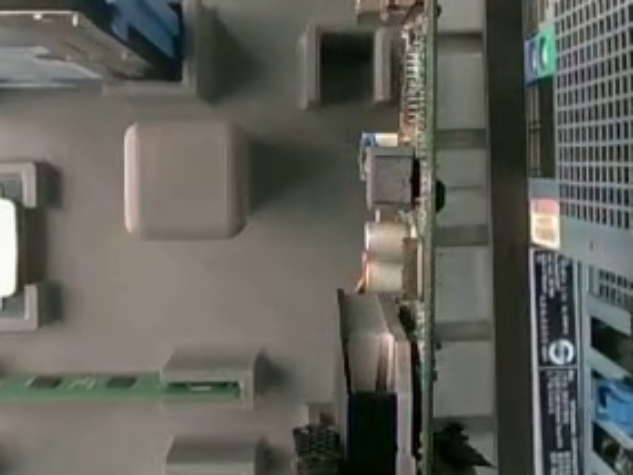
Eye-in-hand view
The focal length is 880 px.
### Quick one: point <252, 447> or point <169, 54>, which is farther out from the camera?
Point <252, 447>

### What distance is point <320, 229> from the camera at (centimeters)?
35.5cm

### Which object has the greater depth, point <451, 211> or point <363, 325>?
Point <451, 211>

